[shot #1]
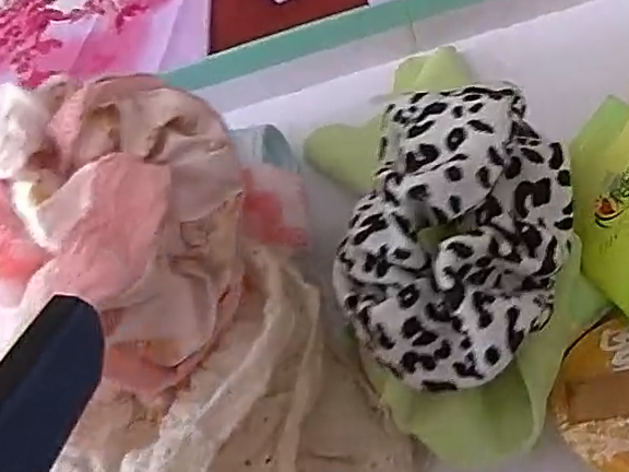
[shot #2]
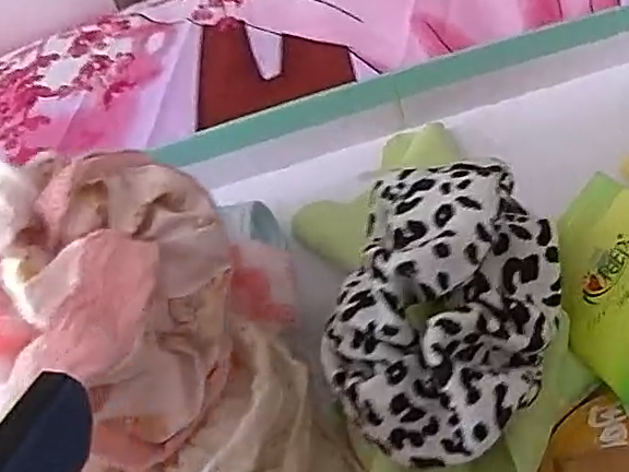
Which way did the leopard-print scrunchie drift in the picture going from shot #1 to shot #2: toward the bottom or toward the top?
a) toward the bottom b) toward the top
a
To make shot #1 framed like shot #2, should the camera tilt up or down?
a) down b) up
b
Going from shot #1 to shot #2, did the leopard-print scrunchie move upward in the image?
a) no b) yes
a
